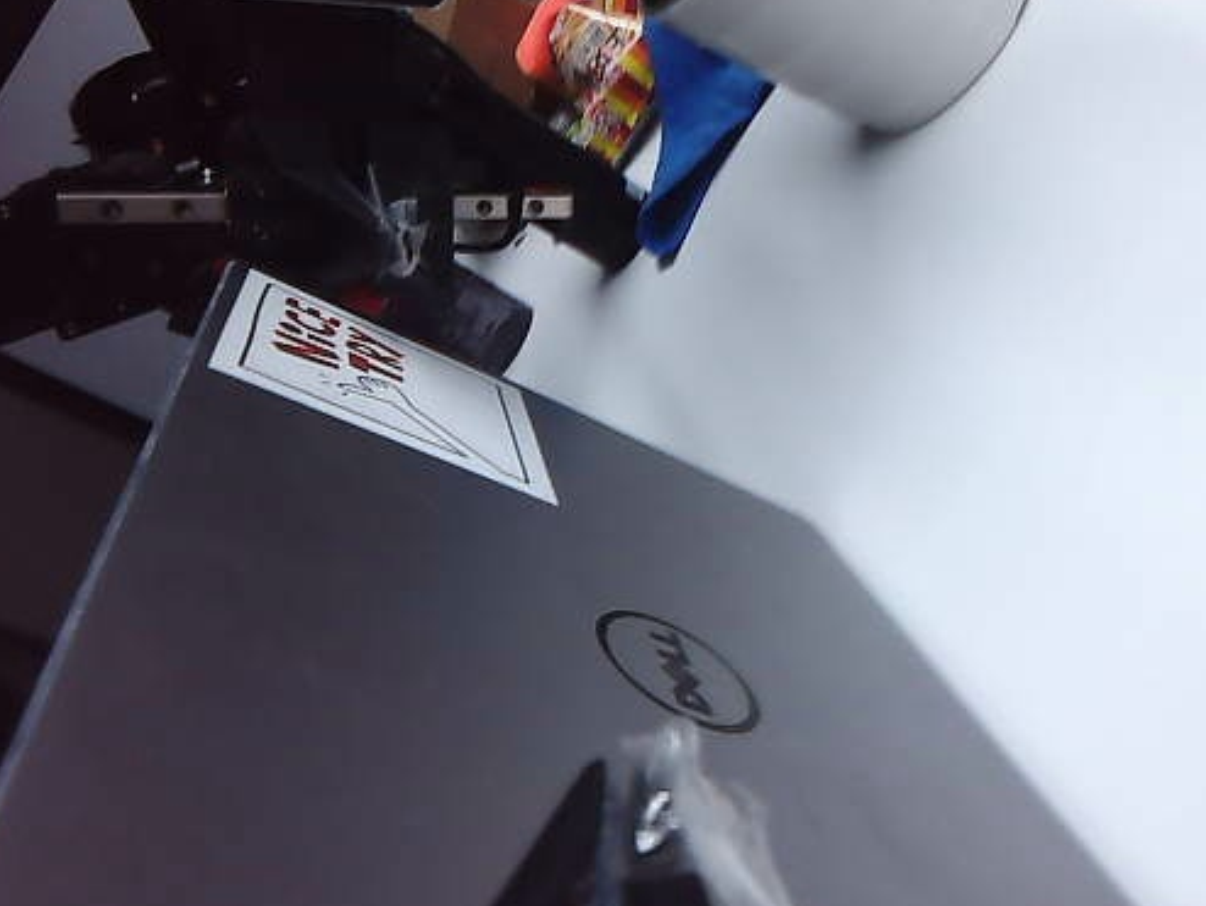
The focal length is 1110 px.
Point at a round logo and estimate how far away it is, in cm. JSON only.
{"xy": [677, 670], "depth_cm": 23.3}
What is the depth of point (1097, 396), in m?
0.353
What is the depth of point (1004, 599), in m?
0.341
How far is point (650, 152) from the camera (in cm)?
87.5
